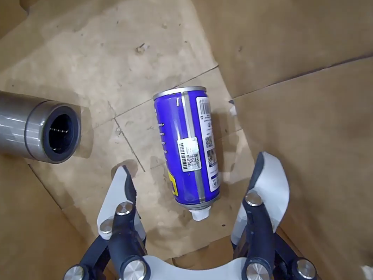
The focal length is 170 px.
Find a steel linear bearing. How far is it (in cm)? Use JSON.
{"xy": [33, 130], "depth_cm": 11.8}
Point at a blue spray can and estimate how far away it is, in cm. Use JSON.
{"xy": [189, 147], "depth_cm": 11.7}
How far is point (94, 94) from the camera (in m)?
0.157
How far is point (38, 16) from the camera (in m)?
0.137
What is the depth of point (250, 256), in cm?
6.2
